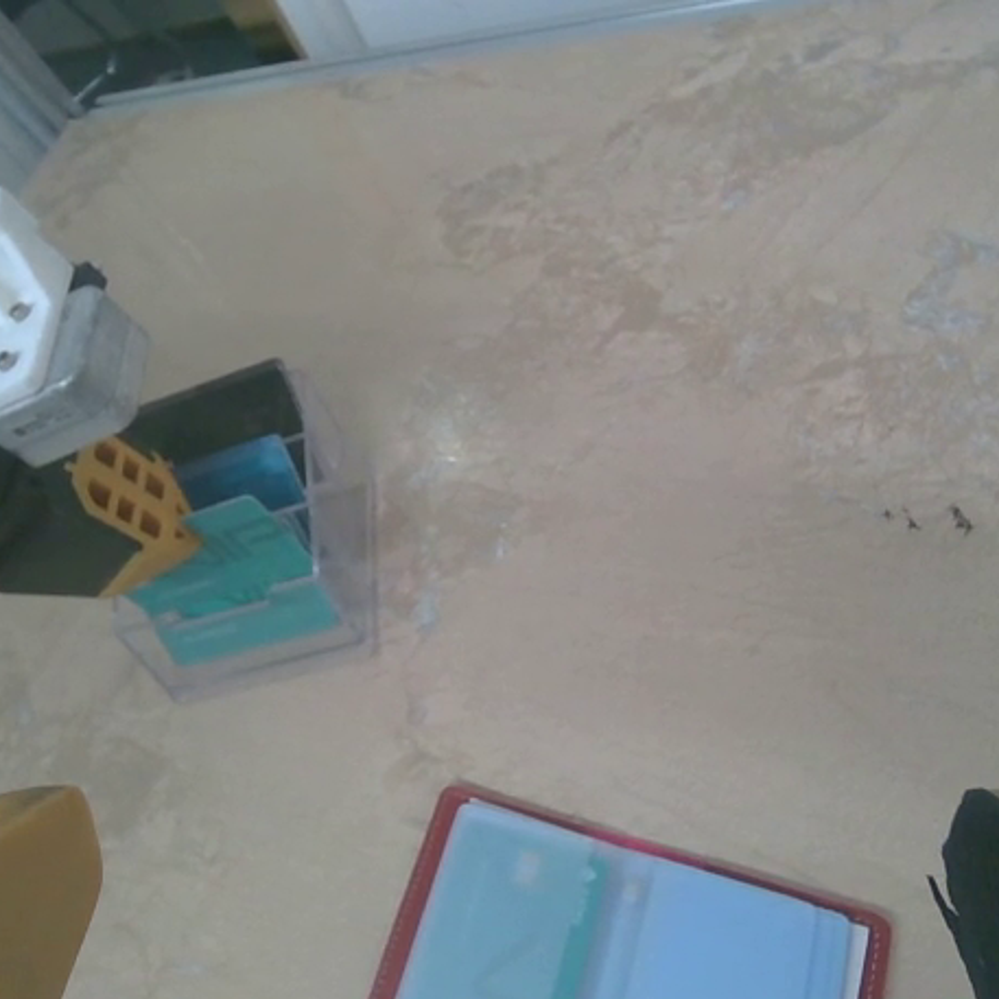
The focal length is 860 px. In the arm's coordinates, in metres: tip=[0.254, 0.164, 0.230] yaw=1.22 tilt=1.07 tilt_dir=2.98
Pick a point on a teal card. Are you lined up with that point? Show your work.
Teal card: pixel (243, 549)
Where the gripper would land if lowered vertically: (759, 983)
Gap right in the picture ≈ -0.175 m
Gap up in the picture ≈ 0.156 m
Picture right, in the arm's axes = (cos(yaw), sin(yaw)) = (cos(1.22), sin(1.22)) = (0.344, 0.939)
Picture up, in the arm's axes = (-sin(yaw), cos(yaw)) = (-0.939, 0.344)
Move = gap right × picture right + gap up × picture up = -0.175 × (0.344, 0.939) + 0.156 × (-0.939, 0.344) = (-0.207, -0.111) m
New position = tip + move = (0.254, 0.164) + (-0.207, -0.111) = (0.047, 0.053) m
Length of the move = √((-0.207)² + (-0.111)²) = 0.235 m
Lined up (within 0.02 m)? 0.235 ≥ 0.02, so no
